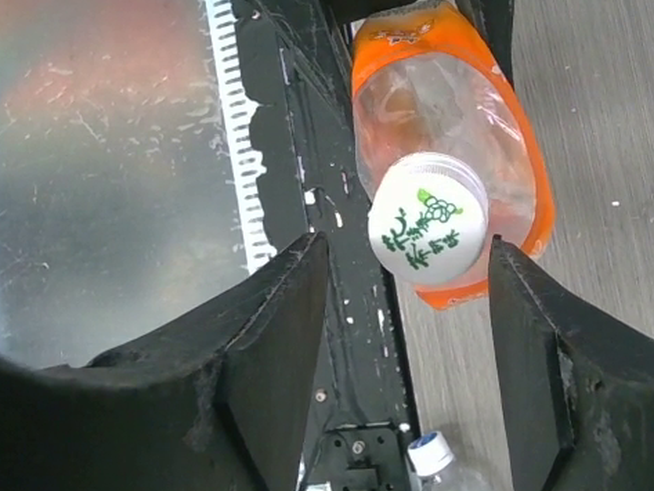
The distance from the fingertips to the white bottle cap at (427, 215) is 1.1 centimetres.
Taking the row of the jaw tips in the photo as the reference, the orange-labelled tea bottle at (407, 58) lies above it.
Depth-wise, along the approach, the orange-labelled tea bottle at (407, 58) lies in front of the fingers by 6.9 centimetres.
